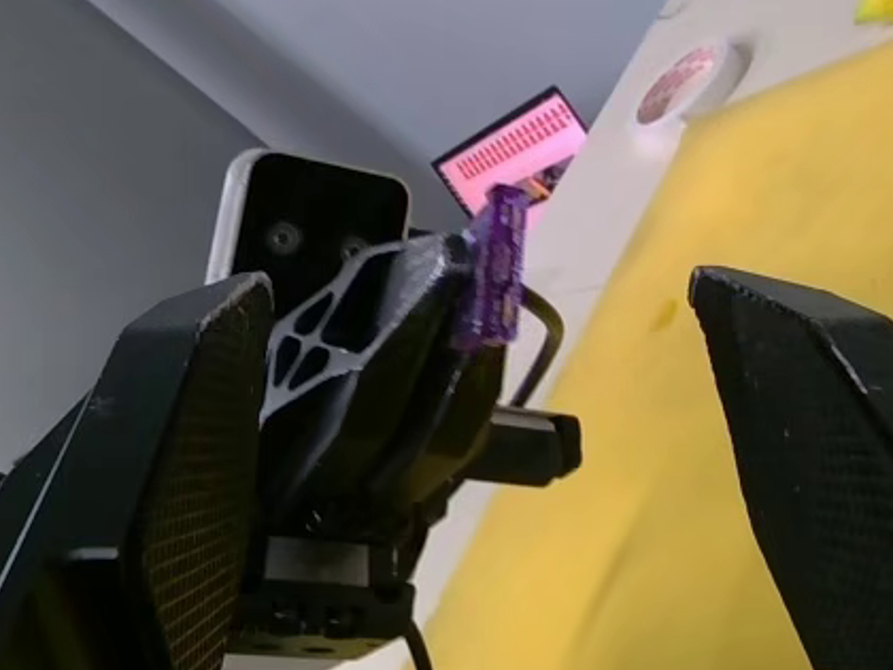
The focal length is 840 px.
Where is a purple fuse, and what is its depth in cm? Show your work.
Location: (490, 309)
Edges: (484, 346), (504, 185)
Apparent size = sqrt((504 - 484)^2 + (346 - 185)^2) = 162 px
Actual size: about 1.9 cm
Distance from the camera = focal length * actual size / apparent size = 840 * 1.9 / 162 = 9.9 cm
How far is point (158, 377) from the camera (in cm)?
7.1
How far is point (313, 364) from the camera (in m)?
0.130
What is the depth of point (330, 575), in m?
0.149
